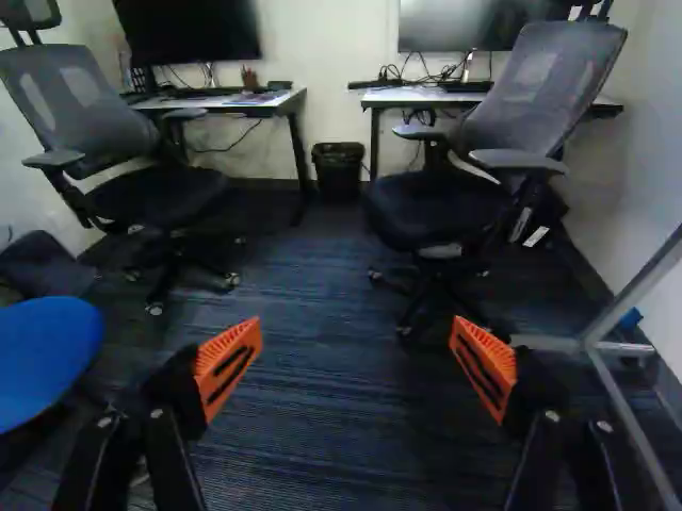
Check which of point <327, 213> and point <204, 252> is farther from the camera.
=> point <327, 213>
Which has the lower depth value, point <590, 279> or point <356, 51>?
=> point <590, 279>
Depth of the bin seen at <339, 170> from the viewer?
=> 1.79 metres
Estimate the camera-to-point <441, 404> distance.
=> 0.90 metres
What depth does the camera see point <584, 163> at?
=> 1.34 metres
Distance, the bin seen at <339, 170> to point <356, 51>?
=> 0.68 metres
